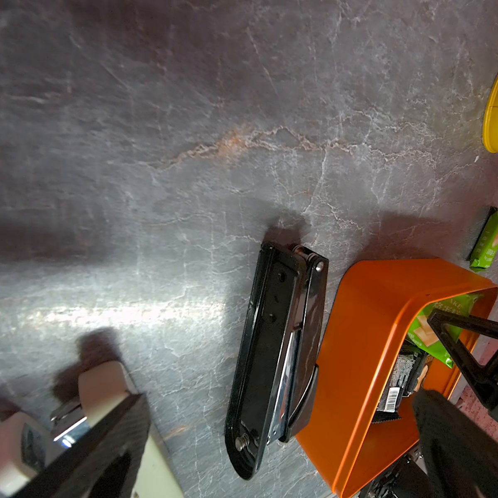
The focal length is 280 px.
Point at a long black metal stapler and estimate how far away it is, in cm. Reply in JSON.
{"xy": [273, 393], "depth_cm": 16.8}
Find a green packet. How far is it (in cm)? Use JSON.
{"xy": [461, 305], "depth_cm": 27.7}
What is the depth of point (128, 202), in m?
0.118
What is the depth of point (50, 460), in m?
0.120
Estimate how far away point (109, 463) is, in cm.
7.5
